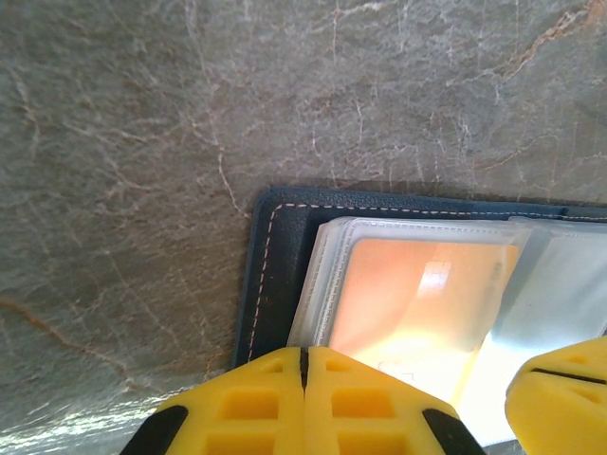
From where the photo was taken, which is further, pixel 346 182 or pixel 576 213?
pixel 576 213

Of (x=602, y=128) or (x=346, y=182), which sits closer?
(x=346, y=182)

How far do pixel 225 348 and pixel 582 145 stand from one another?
12.2 cm

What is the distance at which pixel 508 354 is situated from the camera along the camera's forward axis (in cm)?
12.9

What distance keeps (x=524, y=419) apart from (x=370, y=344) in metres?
0.043

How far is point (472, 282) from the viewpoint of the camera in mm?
105

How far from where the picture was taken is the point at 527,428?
0.094 meters

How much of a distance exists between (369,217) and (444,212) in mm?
25

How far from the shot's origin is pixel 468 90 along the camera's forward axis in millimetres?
87

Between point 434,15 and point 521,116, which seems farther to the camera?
point 521,116

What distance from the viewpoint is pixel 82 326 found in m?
0.072

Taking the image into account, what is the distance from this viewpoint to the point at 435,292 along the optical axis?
3.95 inches

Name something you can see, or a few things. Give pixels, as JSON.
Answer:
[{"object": "clear sleeve", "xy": [326, 256]}]

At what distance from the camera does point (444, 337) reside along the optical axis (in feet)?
0.355

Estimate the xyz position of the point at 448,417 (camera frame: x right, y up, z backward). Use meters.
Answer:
(0.024, -0.031, -0.060)

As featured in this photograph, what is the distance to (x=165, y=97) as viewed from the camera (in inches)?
2.43

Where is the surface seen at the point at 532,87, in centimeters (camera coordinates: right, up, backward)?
(6.0, 3.6, -9.6)
